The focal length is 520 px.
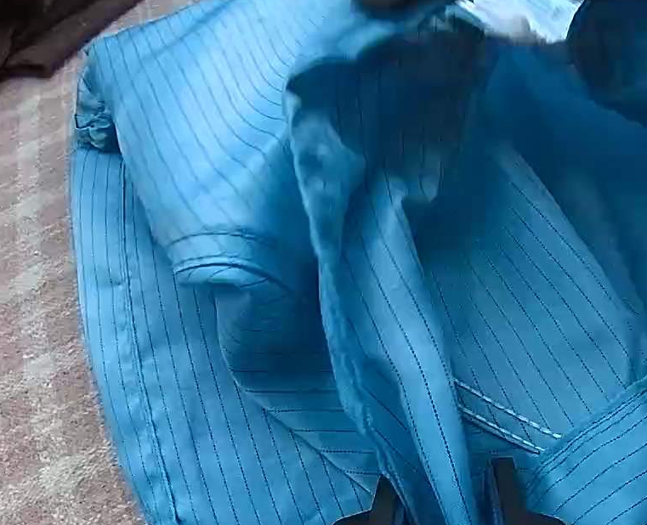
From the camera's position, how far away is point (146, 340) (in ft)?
0.482

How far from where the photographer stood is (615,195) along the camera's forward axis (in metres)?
0.149

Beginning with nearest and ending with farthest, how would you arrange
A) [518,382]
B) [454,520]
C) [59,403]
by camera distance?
[454,520], [518,382], [59,403]

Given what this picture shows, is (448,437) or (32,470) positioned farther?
(32,470)

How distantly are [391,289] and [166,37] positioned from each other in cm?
16.2

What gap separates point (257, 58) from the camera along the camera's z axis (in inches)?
6.52

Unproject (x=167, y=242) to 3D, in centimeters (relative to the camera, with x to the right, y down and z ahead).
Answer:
(-4.2, -0.6, 13.8)

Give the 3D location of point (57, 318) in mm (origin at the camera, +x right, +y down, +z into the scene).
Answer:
(-104, 17, 184)

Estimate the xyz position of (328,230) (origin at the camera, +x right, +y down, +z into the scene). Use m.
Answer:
(0.001, -0.007, 0.121)

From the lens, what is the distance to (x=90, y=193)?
18.3 cm

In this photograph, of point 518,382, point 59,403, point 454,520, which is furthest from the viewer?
point 59,403

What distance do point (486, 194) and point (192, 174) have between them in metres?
0.086

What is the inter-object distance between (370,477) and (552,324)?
64mm

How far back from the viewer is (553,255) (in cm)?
14.1

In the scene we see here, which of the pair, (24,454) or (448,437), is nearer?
(448,437)

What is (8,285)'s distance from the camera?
0.634ft

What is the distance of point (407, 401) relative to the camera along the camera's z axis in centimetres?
11.0

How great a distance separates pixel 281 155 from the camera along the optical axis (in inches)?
5.35

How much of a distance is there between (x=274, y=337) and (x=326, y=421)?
25mm

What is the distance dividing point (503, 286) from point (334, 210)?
5.3 cm

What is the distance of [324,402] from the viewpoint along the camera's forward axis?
13.2 centimetres

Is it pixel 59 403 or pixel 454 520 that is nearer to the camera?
pixel 454 520

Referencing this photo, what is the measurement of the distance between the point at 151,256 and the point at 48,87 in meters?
0.181
